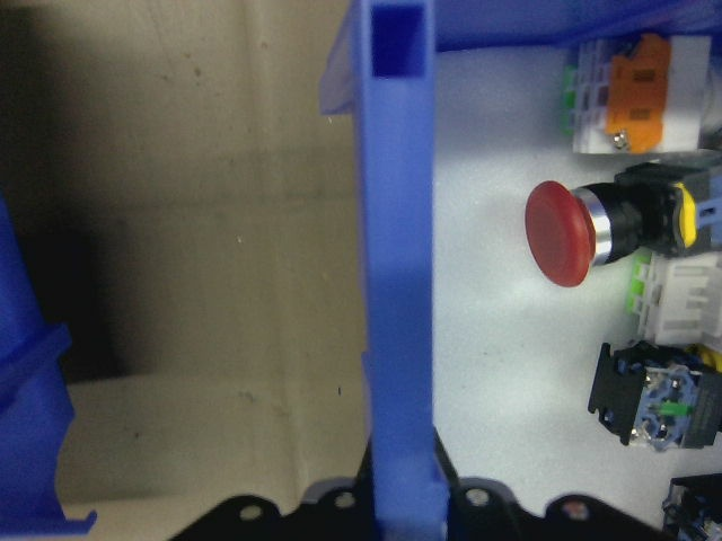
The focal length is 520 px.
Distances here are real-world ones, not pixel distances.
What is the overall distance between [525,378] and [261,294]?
17.4 centimetres

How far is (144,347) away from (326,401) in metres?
0.124

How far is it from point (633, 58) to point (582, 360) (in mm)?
178

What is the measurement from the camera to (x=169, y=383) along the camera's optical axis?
1.132 ft

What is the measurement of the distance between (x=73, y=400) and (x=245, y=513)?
29.5 centimetres

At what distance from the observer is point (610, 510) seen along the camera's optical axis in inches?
4.21

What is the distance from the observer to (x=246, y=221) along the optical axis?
0.317m

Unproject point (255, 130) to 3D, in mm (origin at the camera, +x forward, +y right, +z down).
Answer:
(302, -64, -81)

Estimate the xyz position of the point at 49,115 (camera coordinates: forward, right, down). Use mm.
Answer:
(295, -180, -88)

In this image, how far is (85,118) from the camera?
0.296 metres

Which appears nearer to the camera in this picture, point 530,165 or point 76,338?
point 530,165

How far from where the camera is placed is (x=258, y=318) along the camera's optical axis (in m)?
0.335

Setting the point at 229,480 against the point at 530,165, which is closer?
the point at 530,165

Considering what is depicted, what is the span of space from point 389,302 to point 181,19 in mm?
258

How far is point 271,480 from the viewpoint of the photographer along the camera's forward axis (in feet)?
1.213

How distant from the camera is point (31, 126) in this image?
0.296 m

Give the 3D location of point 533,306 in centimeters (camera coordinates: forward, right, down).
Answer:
(31.1, 10.0, 2.2)

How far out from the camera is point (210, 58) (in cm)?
29.0

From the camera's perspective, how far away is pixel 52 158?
0.302m

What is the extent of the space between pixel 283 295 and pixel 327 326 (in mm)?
35

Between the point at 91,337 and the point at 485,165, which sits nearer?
the point at 485,165
